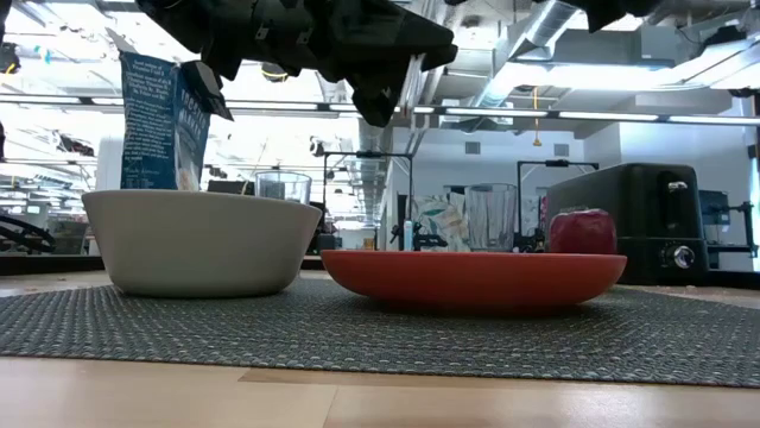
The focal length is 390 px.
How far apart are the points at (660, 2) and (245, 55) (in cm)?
40.9
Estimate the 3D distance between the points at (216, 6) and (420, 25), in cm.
17.7
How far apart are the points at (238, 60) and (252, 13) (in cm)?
6.4
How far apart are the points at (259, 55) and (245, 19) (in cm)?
2.8
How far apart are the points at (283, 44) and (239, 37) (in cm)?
4.6
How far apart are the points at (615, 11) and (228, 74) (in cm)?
37.2
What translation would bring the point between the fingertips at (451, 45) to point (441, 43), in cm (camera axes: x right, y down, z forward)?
-0.8, 0.2, -0.7
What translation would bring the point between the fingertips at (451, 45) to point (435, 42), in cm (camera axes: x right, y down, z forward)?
-1.2, 0.1, -0.7
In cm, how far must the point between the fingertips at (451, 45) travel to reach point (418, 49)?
2.3
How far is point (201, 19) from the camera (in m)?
0.337
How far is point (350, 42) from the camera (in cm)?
25.9
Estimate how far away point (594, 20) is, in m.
0.393
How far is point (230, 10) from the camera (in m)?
0.312
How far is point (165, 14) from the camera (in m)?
0.323
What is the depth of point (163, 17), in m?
0.323
